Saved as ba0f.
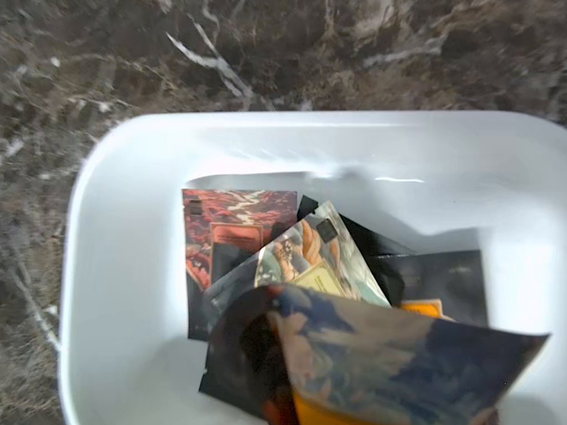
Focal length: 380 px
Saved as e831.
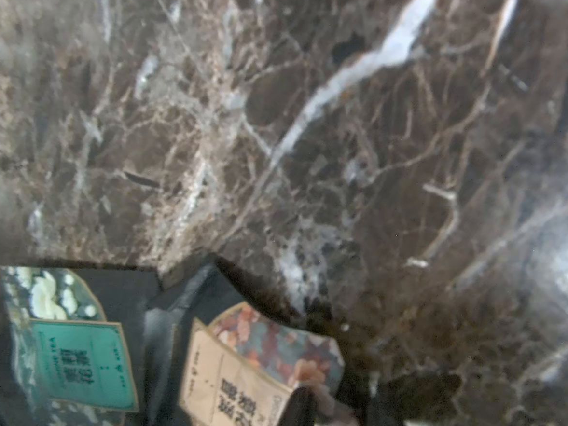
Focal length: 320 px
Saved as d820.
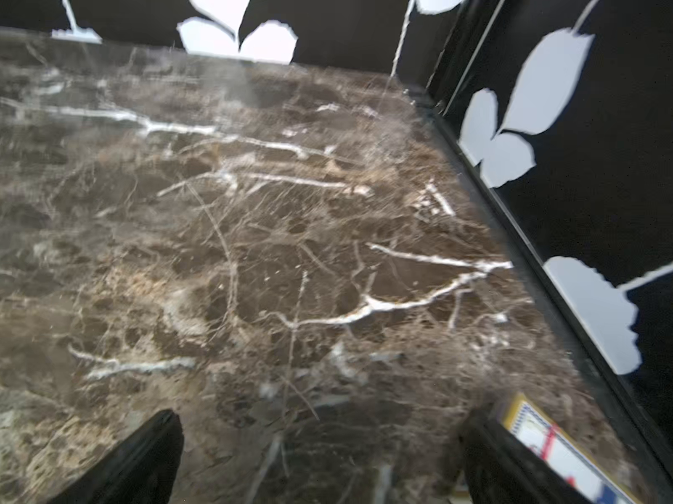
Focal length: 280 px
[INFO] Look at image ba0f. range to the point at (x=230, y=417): 225 millimetres.
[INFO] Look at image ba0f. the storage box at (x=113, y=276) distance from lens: 224 millimetres.
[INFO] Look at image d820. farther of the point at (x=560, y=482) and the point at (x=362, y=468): The point at (x=362, y=468).
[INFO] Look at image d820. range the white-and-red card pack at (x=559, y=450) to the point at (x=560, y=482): 98 millimetres.
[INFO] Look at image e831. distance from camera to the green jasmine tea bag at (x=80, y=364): 147 millimetres.
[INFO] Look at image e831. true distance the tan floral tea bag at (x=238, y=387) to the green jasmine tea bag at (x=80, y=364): 83 millimetres.
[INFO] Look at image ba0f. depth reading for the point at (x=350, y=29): 213 millimetres.
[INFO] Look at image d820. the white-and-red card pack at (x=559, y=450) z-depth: 137 millimetres.
